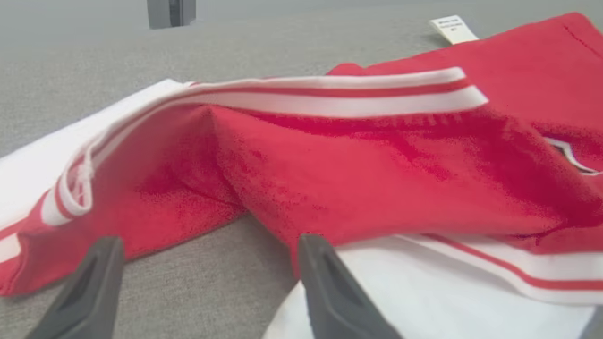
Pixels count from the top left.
Estimate how far from the lens the garment at (406, 161) is.
Somewhere near 6.5 inches.
Not the pixel distance, the real one: how far is the point at (539, 248) from the garment at (406, 161)?
I'd say 2.2 inches.
From the camera, how far is the point at (328, 292)?
3.4 inches from the camera.
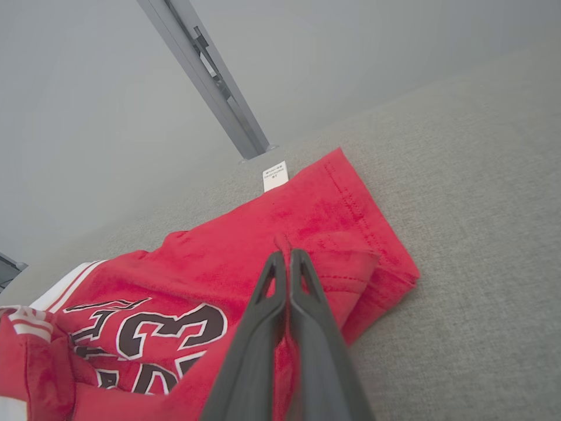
Estimate how far from the lens the point at (6, 26) is.
Somewhere near 20.9 inches.
Not the pixel distance, the real one: how far is the point at (412, 203) from the garment at (319, 204)?
I'd say 2.5 inches.
From the camera, how far is the garment at (319, 204)?
8.3 inches from the camera.
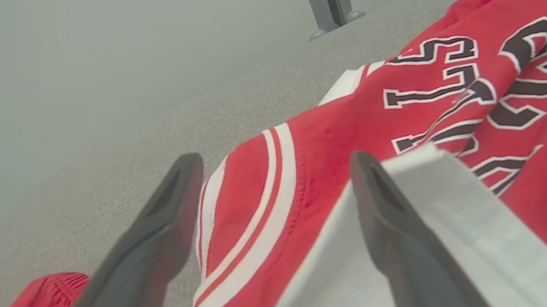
Estimate how far from the lens the point at (217, 124) is.
Somewhere near 13.5 inches.
Not the pixel distance, the real one: how far is the point at (217, 124) from the point at (125, 67)?
I'd say 15.2 inches.
From the camera, how far is the point at (142, 69)?
25.7 inches from the camera.
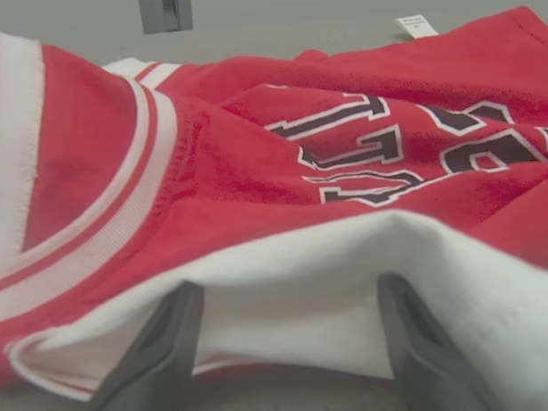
Estimate how far from the lens the point at (486, 398) is.
Somewhere near 2.6 inches.
Not the pixel distance, the real one: how far is the point at (182, 37) from the point at (176, 20)?
I'd say 13.3 inches.
From the camera, how far is the point at (366, 162)?
8.4 inches from the camera.
